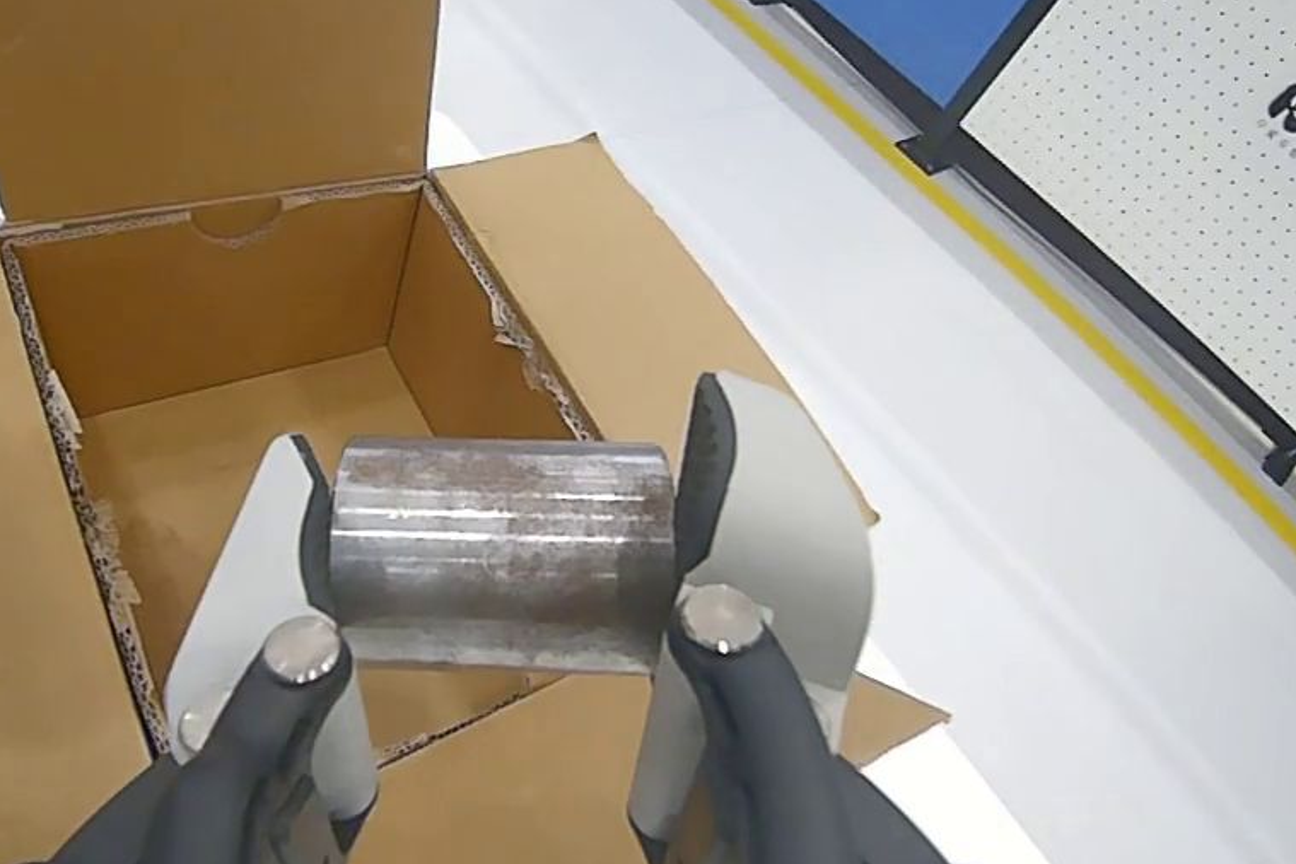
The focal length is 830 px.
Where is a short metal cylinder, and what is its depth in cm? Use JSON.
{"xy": [465, 552], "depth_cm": 11.0}
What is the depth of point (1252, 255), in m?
1.839
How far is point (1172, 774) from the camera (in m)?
1.364
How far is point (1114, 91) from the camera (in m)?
1.944
